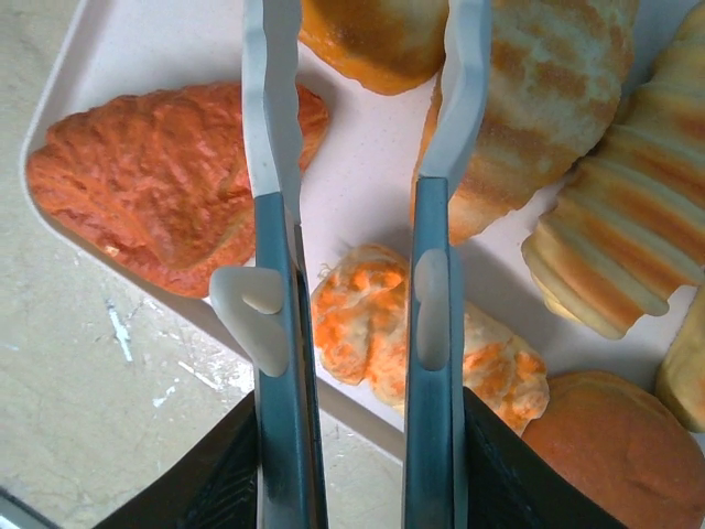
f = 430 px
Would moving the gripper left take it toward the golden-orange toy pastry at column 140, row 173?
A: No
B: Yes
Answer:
B
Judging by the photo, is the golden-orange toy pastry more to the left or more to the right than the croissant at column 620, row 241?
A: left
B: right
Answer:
A
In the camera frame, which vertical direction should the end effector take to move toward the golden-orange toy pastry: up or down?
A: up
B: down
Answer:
A
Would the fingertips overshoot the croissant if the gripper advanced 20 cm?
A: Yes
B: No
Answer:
A
